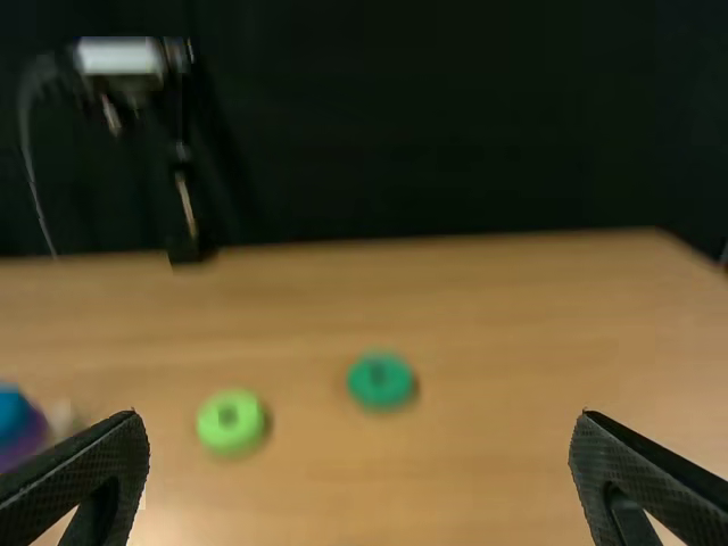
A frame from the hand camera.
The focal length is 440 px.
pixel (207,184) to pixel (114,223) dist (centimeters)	18.8
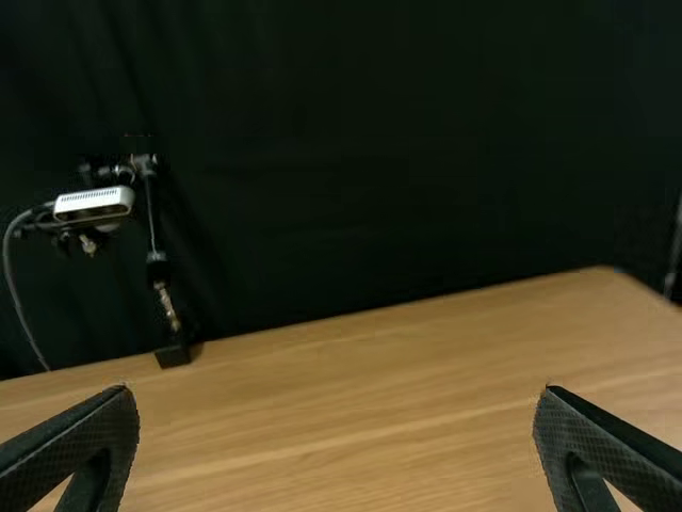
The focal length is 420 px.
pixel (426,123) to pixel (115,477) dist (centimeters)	65.3
